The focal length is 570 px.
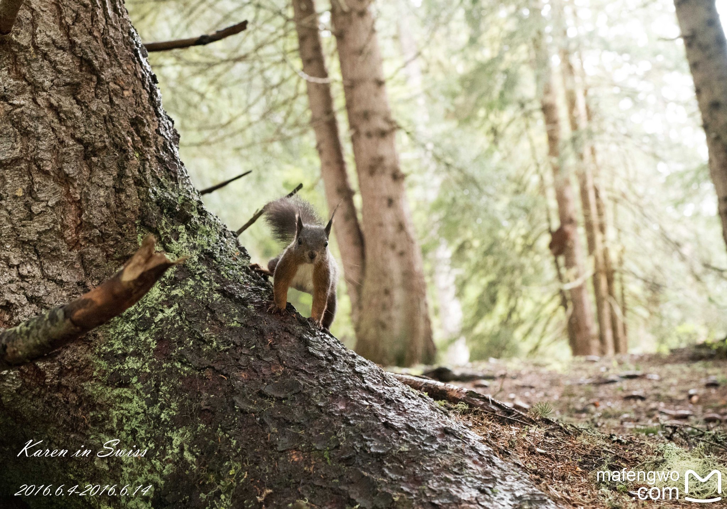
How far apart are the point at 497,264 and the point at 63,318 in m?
8.00

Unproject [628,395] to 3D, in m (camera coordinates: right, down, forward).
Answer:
(1.87, 1.00, 4.00)

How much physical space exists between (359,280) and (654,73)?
220 inches

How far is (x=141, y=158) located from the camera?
2152 mm

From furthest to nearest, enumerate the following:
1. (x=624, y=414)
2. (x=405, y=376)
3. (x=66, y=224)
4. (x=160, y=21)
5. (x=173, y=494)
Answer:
(x=160, y=21), (x=624, y=414), (x=405, y=376), (x=66, y=224), (x=173, y=494)

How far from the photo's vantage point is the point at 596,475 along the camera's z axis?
1.91 m

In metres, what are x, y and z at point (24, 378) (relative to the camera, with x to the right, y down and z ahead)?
(-1.14, 0.42, 1.91)

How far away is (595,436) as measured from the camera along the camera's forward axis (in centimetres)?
230

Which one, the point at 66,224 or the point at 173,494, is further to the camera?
the point at 66,224

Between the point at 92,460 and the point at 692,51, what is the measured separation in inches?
205

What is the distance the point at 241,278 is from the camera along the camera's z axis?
2.27m

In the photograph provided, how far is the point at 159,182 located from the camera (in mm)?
2182

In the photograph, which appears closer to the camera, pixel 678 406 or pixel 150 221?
pixel 150 221

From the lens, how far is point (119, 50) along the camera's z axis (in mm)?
2184

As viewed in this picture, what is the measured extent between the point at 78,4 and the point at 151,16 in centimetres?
715

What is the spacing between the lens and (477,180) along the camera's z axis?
7.13 meters

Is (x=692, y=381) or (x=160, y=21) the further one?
(x=160, y=21)

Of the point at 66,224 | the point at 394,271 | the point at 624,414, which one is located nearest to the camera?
the point at 66,224

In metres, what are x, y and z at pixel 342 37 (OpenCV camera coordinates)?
(-0.25, -2.56, 6.69)

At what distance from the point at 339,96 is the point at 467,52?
2.18m

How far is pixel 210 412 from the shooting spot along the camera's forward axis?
179 cm

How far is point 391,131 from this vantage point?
6.57 meters

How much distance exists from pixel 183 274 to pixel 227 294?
0.18 meters
